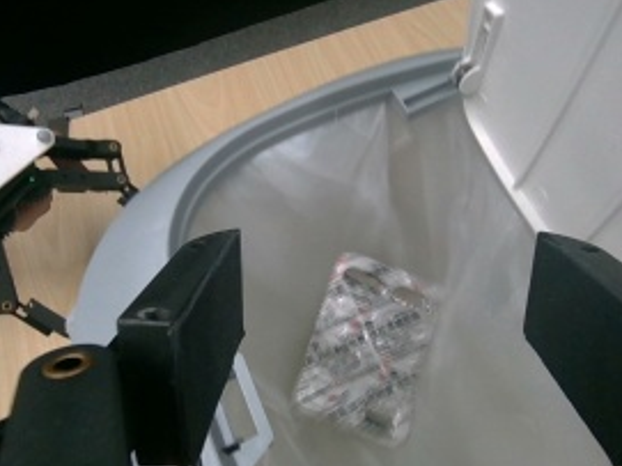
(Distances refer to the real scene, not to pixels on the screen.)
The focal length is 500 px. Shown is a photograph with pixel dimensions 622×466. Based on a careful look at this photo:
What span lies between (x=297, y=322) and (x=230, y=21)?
4.417 feet

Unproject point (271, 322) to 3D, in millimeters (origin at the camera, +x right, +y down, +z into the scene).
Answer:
(-17, 40, 226)

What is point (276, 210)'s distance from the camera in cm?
20.4

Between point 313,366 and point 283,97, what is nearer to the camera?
point 313,366

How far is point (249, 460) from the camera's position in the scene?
13.2 centimetres

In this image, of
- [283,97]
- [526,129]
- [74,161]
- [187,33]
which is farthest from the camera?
[187,33]

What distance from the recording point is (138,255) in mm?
158

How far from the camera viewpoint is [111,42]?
1.30 metres

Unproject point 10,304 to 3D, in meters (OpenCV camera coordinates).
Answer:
(-0.182, 0.043, 0.312)

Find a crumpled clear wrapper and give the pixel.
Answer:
(366, 345)

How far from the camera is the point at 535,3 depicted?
0.472 ft

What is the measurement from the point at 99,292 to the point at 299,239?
88mm

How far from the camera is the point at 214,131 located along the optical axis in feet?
1.66

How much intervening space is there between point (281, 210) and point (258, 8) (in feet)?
4.45

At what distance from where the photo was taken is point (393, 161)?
0.690ft

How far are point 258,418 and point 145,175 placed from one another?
39.5cm

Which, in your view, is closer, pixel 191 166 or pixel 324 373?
pixel 191 166

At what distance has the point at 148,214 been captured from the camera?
16.5 centimetres
